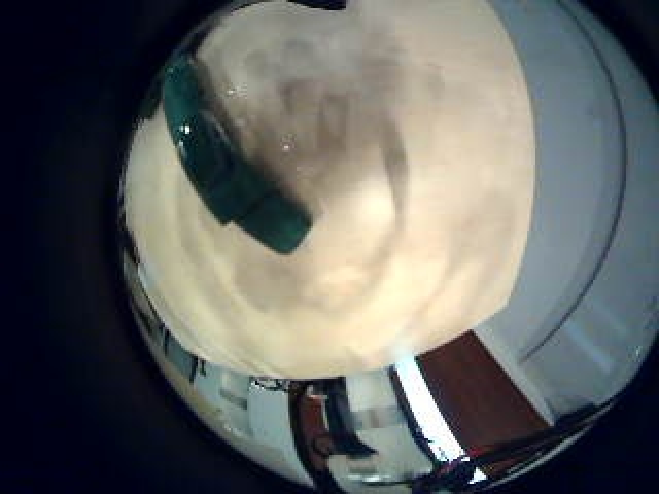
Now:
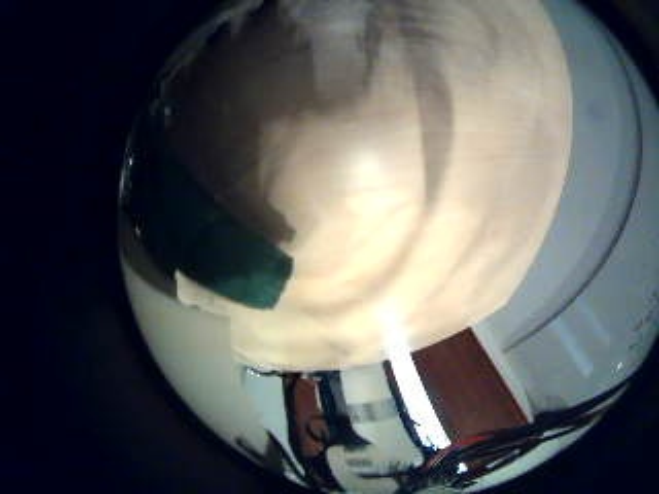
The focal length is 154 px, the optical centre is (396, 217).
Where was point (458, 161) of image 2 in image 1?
[413, 173]
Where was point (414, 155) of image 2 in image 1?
[382, 172]
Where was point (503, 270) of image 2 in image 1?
[486, 265]
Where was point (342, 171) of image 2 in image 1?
[339, 185]
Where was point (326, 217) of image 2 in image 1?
[330, 213]
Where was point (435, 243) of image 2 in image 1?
[408, 234]
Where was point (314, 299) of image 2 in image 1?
[319, 282]
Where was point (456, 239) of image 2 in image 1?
[425, 231]
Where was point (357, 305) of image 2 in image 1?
[353, 289]
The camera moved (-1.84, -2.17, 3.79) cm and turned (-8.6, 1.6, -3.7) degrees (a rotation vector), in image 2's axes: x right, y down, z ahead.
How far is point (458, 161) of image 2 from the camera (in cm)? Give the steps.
Match in image 1: (413, 173)
Lens distortion: small
Without the rotation = (413, 173) rotated by (8.6, -1.6, 3.7) degrees = (413, 148)
Parallax in x = 413 - 458 = -45 px
Pixels from centre = 413 - 396 = 17 px
Depth = (focal length · move right - pixels from centre · move ahead) / parallax = (154 · (-1.84) - 17 · 3.79) / (-45) = (-283.36 - 64.43) / (-45) = -347.79 / (-45) = 7.7 cm
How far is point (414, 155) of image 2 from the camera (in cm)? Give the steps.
Match in image 1: (382, 172)
Lens distortion: small
Without the rotation = (382, 172) rotated by (8.6, -1.6, 3.7) degrees = (381, 144)
Parallax in x = 381 - 414 = -33 px
Pixels from centre = 381 - 396 = -15 px
Depth = (focal length · move right - pixels from centre · move ahead) / parallax = (154 · (-1.84) - (-15) · 3.79) / (-33) = (-283.36 - (-56.85)) / (-33) = -226.51 / (-33) = 6.9 cm
